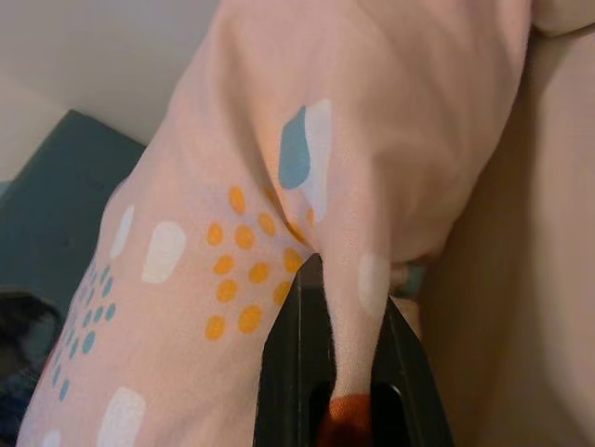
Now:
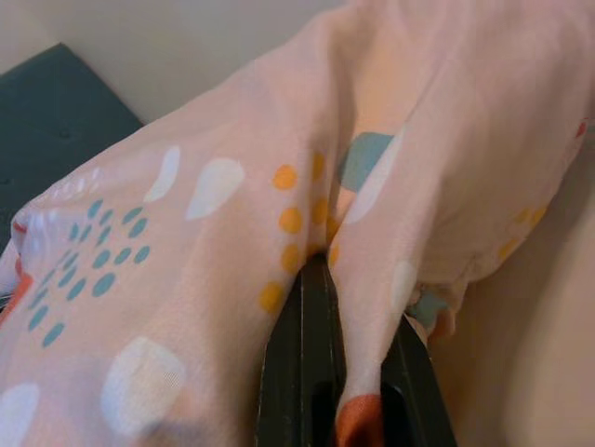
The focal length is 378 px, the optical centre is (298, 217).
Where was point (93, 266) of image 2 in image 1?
moved
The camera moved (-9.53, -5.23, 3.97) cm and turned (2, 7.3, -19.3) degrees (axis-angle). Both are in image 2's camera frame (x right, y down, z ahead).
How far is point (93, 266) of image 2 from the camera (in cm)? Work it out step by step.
Same point in image 1: it moved, so can't triangulate
Depth by eye ≈ 12.1 cm
